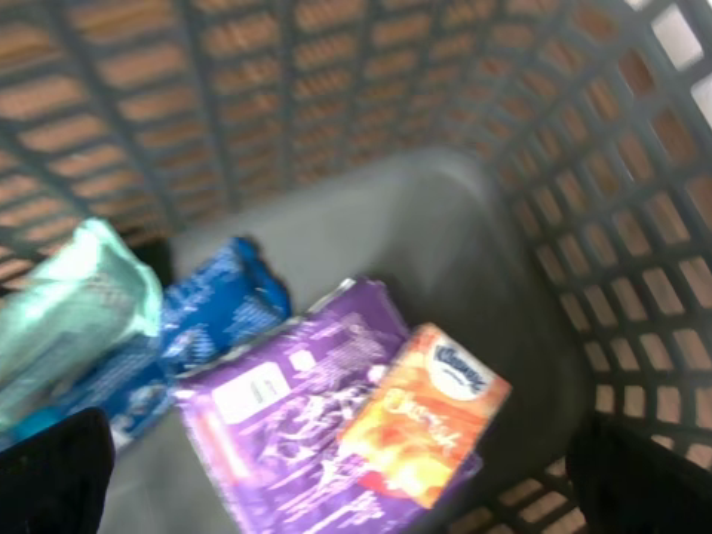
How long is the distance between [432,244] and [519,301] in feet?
0.246

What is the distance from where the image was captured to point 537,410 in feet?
1.077

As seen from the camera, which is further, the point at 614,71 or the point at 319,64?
the point at 614,71

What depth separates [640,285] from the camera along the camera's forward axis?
274mm

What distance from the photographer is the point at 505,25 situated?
24.1 cm

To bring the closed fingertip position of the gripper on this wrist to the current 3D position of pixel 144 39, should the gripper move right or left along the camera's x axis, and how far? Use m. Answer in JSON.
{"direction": "left", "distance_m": 0.064}

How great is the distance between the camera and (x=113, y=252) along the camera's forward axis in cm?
25.5

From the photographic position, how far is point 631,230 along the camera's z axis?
26.6 cm

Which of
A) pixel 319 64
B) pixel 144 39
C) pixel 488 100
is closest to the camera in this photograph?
pixel 144 39

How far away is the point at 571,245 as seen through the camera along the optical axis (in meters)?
0.310

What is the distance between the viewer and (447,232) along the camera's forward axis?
347 millimetres

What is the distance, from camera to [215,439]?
242 mm

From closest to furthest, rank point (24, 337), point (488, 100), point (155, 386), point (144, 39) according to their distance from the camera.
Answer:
point (144, 39)
point (24, 337)
point (155, 386)
point (488, 100)

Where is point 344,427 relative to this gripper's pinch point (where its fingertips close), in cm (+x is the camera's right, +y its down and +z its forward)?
(-0.1, 4.7, 14.8)

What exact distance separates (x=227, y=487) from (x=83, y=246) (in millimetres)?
144

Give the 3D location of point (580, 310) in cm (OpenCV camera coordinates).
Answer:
(14.8, 2.9, 32.2)

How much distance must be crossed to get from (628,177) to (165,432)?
0.299 m

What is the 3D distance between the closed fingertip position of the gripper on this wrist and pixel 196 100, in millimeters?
153

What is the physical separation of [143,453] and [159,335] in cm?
7.3

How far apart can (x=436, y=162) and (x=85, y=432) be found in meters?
0.305

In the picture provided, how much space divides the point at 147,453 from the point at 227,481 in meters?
0.075

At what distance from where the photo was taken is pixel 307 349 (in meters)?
0.258

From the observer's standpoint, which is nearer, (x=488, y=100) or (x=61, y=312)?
(x=61, y=312)

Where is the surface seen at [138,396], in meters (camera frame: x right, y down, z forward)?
(-0.124, 0.074, 0.268)

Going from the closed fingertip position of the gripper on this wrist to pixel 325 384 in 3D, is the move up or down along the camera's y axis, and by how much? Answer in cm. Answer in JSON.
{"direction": "down", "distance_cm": 2.8}

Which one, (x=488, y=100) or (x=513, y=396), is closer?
(x=488, y=100)

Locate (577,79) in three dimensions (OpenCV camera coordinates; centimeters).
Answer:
(11.5, -9.8, 25.4)
